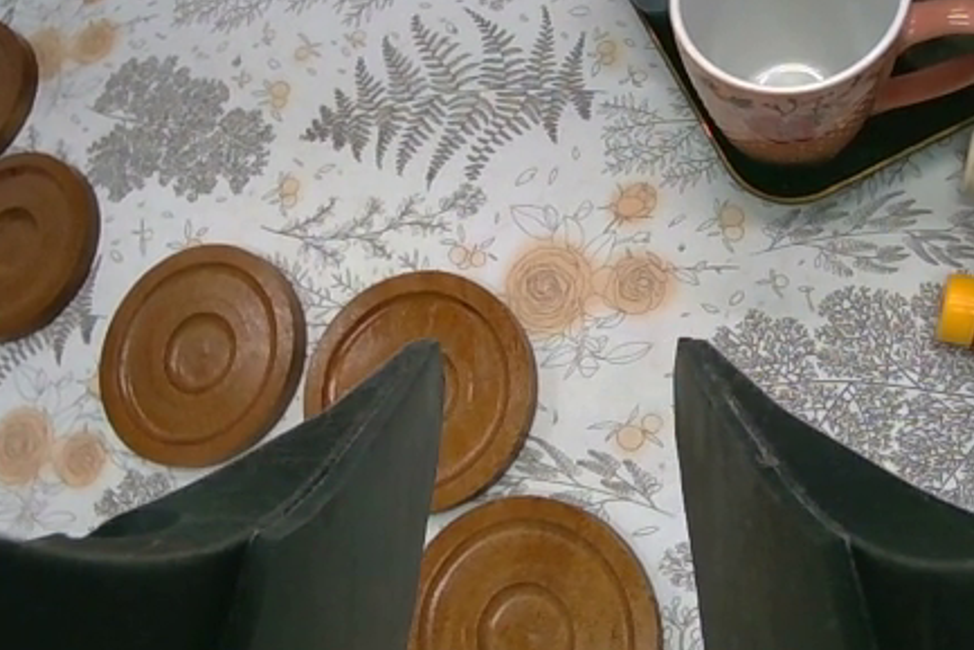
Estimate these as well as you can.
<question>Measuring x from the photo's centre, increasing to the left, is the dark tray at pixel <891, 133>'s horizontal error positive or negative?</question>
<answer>negative</answer>
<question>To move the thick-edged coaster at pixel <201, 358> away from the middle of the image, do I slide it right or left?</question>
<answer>left</answer>
